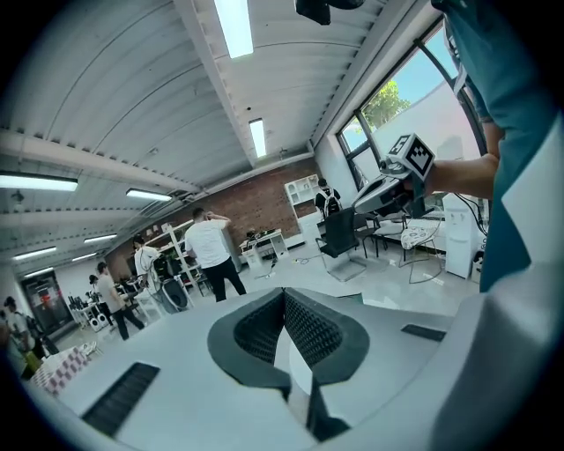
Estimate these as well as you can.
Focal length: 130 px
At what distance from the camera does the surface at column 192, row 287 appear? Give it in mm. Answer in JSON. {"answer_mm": 4705}
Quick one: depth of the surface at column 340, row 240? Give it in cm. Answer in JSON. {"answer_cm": 242.2}
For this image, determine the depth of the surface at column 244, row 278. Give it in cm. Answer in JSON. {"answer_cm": 412.1}
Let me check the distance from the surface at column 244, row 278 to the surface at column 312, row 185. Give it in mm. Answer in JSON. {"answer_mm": 4413}
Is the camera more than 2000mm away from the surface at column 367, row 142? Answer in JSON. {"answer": true}
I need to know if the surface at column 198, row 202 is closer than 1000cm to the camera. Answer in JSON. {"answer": true}
